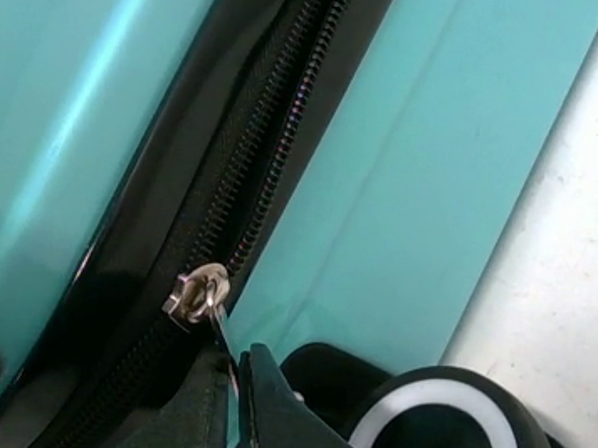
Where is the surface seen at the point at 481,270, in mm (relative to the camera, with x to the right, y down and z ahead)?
(59, 15, 219)

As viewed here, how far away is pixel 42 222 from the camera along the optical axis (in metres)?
0.12

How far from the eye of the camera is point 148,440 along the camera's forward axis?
86mm

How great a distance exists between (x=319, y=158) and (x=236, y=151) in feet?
0.08

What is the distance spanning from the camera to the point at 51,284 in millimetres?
122

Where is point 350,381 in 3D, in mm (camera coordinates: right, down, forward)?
(14, 43, 180)

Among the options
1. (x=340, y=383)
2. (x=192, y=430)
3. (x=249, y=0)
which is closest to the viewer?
(x=192, y=430)

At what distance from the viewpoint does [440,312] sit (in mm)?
209

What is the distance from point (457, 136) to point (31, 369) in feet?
0.43

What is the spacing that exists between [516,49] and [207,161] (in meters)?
0.11

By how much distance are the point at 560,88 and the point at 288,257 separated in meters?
0.12

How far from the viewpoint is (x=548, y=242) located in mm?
221

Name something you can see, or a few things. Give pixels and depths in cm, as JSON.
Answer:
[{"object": "wheel", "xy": [444, 435], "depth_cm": 15.9}, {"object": "zipper track", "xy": [276, 125], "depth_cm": 14.5}]

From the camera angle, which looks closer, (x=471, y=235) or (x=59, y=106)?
(x=59, y=106)

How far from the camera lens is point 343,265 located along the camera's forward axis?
0.572ft

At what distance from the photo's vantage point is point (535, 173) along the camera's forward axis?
0.24 metres

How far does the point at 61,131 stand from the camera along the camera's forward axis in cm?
11.9
